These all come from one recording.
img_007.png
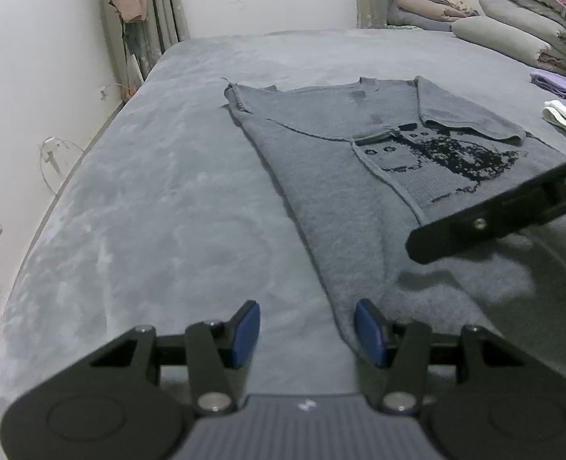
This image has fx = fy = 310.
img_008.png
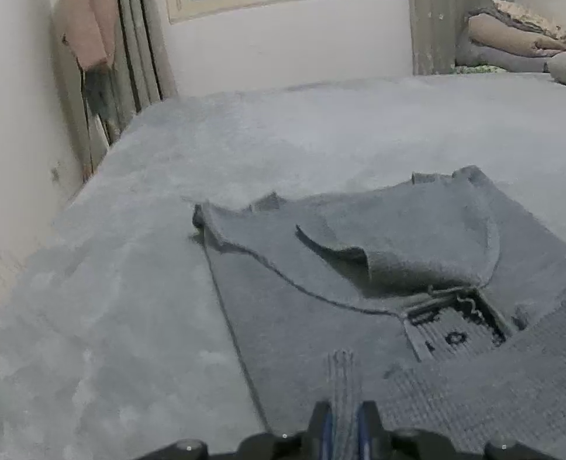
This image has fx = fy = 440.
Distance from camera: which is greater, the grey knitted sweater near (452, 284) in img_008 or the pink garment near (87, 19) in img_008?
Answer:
The pink garment
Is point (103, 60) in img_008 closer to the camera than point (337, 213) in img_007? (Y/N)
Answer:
N
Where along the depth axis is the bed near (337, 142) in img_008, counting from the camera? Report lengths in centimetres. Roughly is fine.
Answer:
64 cm
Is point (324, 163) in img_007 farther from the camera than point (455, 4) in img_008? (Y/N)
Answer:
N
